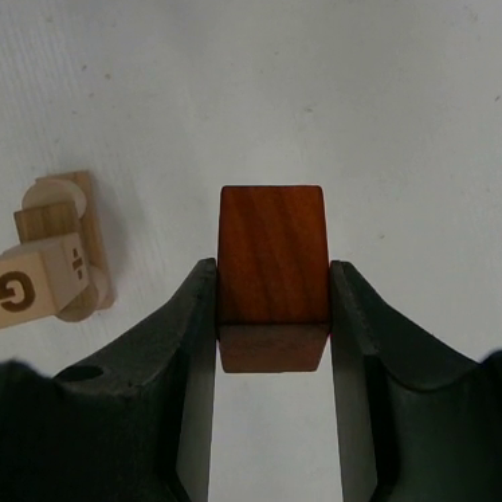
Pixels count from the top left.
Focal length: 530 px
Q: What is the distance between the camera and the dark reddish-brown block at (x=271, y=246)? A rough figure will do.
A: Roughly 13 centimetres.
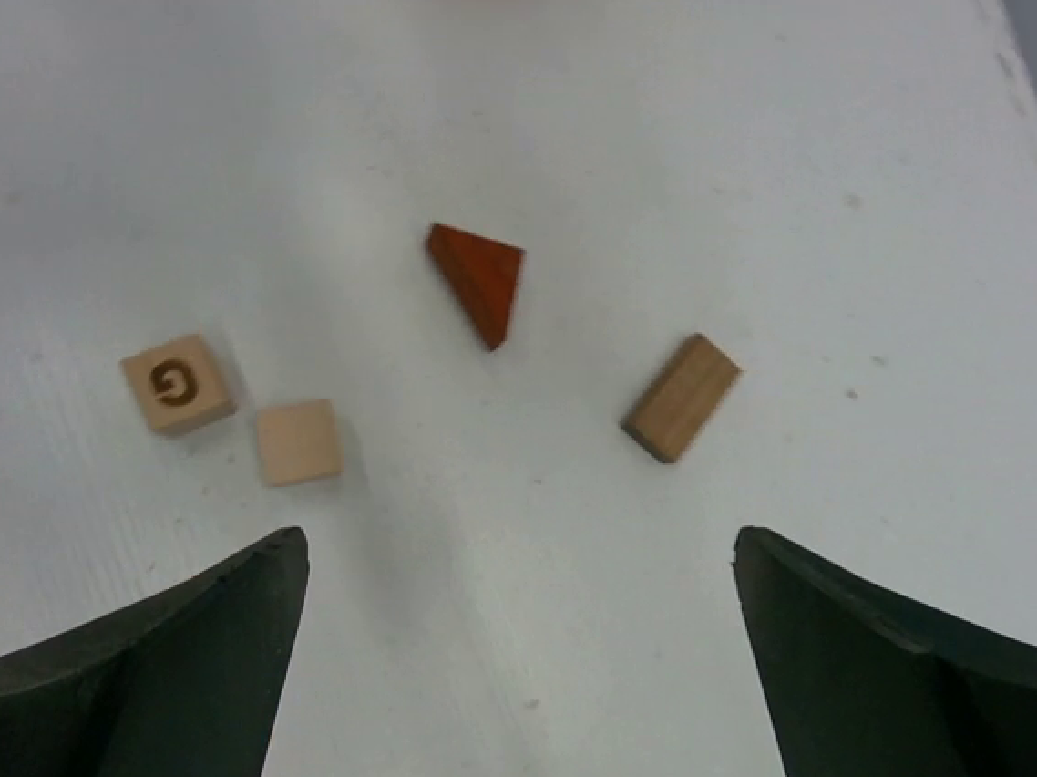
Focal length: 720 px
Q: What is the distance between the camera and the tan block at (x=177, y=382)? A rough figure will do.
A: Roughly 26 centimetres.
